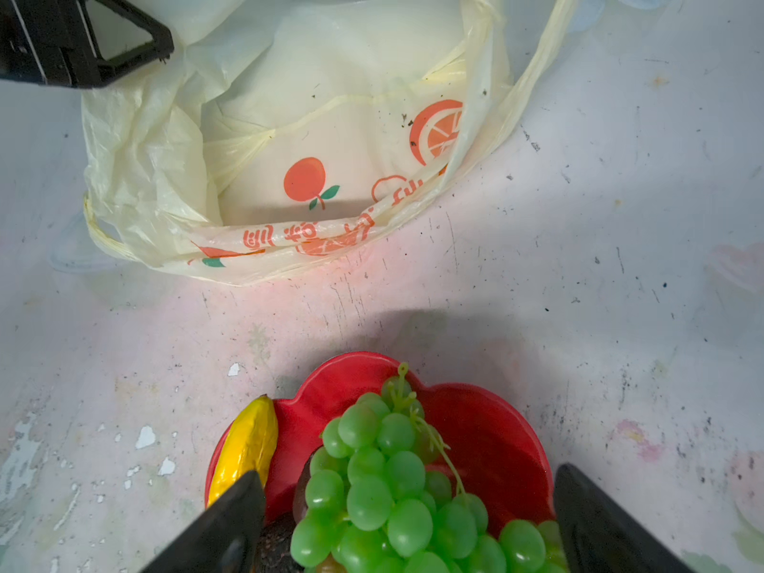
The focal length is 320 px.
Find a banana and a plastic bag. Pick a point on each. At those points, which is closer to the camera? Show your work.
Banana: pixel (249, 446), depth ≈ 19.3 cm
Plastic bag: pixel (316, 114), depth ≈ 32.8 cm
Compare the depths: 19.3 < 32.8
Closer to the camera: banana
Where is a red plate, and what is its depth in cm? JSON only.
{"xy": [497, 454], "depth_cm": 18.6}
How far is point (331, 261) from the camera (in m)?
0.284
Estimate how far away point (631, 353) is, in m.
0.219
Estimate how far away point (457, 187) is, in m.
0.275
